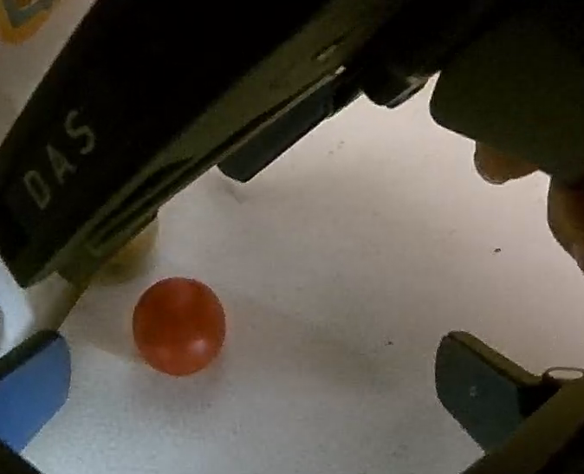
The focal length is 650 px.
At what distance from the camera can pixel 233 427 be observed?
15.7cm

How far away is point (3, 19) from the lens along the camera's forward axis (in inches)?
5.00

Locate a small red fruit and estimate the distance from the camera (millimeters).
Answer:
[179,326], 158 millimeters

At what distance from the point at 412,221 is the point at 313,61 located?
0.131 meters

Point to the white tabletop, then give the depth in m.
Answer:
[335, 276], 0.195 m

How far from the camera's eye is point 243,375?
0.169 meters

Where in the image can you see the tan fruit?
(133,255)

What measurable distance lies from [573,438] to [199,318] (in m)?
0.101

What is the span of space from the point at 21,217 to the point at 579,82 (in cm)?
8.6

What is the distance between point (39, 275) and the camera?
0.332ft

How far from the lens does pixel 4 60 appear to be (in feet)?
0.431

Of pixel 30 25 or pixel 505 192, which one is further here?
pixel 505 192

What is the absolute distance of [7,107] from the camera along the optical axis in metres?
0.136

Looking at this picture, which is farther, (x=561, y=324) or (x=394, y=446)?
(x=561, y=324)

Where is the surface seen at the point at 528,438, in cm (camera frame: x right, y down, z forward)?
(3.3, 2.8, 8.2)

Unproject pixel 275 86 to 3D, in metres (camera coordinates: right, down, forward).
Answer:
(-0.002, -0.021, 0.086)

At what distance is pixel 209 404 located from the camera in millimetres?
162

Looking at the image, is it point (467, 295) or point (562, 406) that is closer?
point (562, 406)

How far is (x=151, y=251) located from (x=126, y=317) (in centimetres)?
2.7

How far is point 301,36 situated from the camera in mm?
71
